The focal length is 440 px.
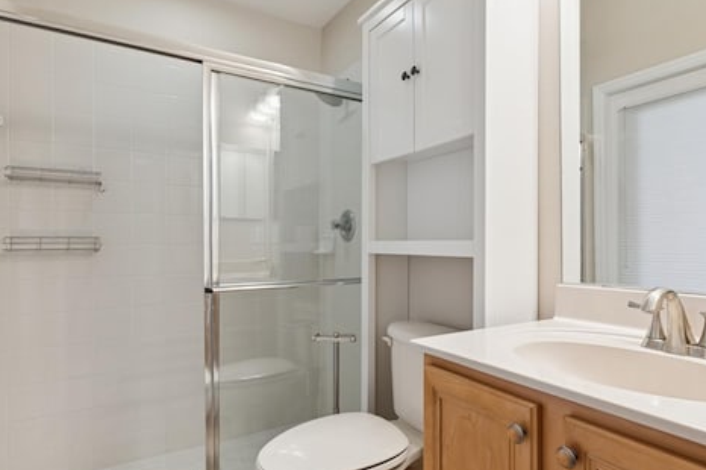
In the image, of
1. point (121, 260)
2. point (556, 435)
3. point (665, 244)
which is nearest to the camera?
point (556, 435)

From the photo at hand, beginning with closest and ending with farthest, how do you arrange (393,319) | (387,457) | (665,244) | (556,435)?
(556,435) < (665,244) < (387,457) < (393,319)

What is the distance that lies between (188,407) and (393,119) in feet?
5.97

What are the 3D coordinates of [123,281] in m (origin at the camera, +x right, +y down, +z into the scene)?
(-1.12, 0.23, 2.26)

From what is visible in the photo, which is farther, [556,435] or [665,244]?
[665,244]

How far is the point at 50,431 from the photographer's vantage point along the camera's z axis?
2093mm

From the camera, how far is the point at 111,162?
2251 mm

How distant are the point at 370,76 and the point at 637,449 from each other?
5.15 feet

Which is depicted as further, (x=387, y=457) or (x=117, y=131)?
(x=117, y=131)

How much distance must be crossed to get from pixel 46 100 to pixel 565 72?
85.7 inches

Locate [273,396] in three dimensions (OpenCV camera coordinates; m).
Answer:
(-0.36, 0.74, 2.01)

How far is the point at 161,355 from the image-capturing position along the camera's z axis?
91.6 inches

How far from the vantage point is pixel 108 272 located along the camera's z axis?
223 centimetres

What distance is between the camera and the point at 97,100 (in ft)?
7.34

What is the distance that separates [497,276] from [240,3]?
7.02ft

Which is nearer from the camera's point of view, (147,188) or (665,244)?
(665,244)

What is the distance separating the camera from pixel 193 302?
2.39 meters

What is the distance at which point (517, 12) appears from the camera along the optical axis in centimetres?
132

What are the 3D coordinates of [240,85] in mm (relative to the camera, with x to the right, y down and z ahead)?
(-450, -600, 1873)

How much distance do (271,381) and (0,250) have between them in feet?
4.24

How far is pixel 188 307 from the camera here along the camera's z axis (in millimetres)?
2376

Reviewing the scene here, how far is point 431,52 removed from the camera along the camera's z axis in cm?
147

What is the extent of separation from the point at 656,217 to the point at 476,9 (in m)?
0.76
